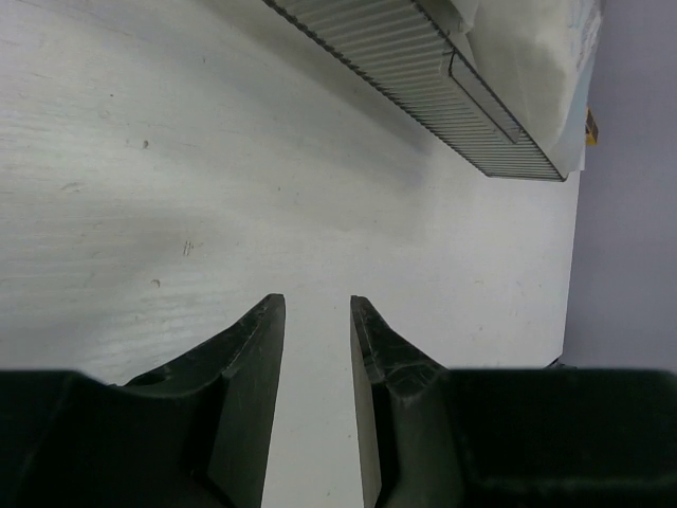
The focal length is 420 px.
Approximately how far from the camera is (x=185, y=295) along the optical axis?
0.595ft

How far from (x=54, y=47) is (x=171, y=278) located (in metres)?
0.092

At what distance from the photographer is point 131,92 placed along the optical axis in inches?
6.14

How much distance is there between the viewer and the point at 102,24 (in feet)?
0.480

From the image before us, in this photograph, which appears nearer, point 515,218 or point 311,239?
point 311,239

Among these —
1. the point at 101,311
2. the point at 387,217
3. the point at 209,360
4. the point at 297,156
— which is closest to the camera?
the point at 209,360

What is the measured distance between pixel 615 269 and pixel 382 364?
73.2 cm

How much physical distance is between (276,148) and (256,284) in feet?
0.225

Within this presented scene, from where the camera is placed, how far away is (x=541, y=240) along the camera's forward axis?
533 mm

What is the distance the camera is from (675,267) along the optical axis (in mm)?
615

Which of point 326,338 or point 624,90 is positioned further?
point 624,90

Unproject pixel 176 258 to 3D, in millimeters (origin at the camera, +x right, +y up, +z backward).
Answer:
(-66, 0, -177)

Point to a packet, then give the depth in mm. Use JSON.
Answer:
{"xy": [529, 54], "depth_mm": 181}

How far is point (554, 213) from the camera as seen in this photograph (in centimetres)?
56.2

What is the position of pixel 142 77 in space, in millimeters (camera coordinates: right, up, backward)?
(-72, 69, -158)

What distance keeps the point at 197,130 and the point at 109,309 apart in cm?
8.1

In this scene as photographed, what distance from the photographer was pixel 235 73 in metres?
0.187

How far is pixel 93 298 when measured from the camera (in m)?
0.154
